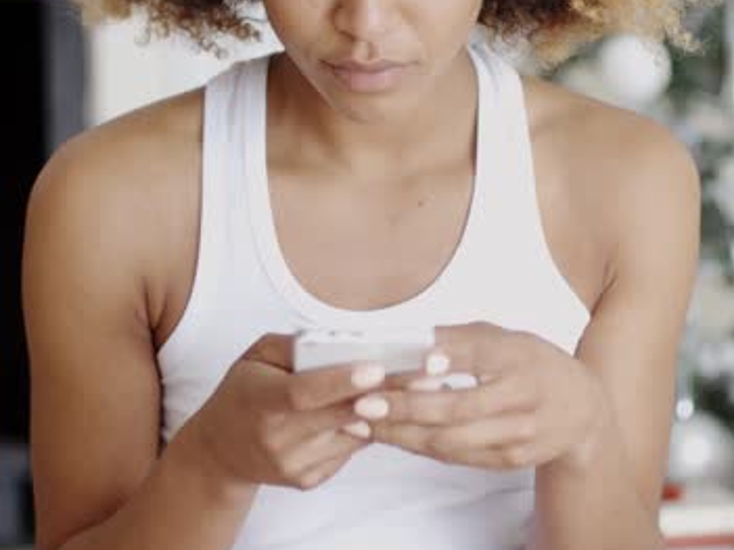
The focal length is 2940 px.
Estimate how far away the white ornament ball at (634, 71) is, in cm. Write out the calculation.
Edges: (596, 70), (672, 70)
True span ≈ 9.9 cm
Span in the image = 672 - 596 = 76 px
Distance = focal length × true span / span in the image = 2940 × 9.9 / 76 = 383.0 cm
